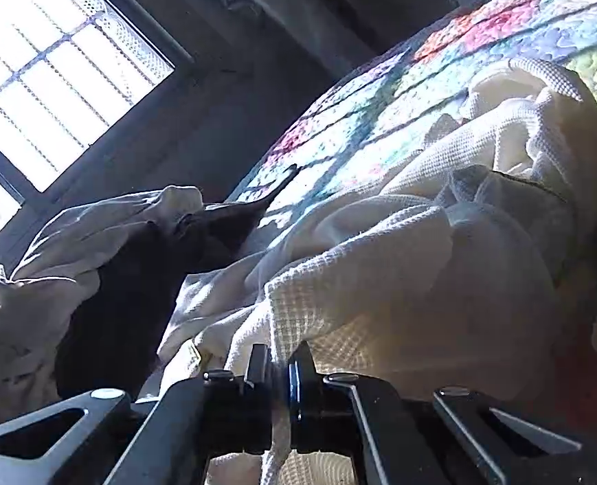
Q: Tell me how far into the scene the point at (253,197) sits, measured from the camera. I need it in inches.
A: Roughly 40.0 inches.
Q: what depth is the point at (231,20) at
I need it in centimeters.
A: Roughly 160.6 centimeters.
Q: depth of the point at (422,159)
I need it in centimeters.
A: It's about 35.5 centimeters away.
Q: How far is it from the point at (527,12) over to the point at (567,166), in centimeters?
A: Looks like 48.0 centimeters.
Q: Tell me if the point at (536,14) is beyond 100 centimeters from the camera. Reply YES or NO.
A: NO
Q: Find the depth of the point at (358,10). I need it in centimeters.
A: It's about 150.4 centimeters away.
